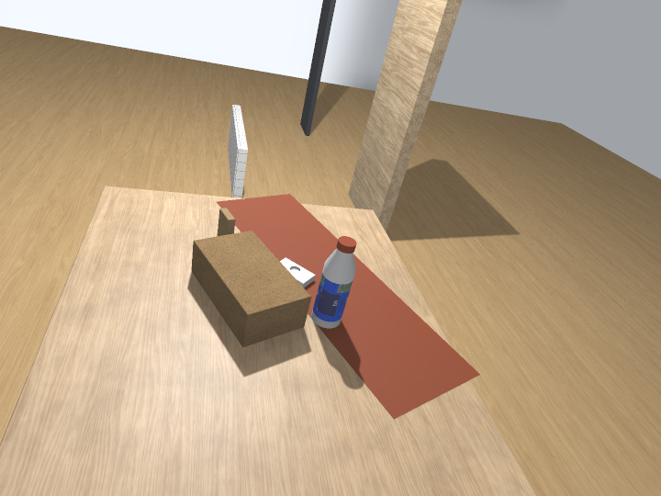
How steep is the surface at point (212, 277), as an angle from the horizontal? 90 degrees
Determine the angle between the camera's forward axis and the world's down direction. 58 degrees
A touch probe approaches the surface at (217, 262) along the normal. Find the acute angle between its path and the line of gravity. 1 degree
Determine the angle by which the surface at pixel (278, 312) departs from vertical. 0 degrees
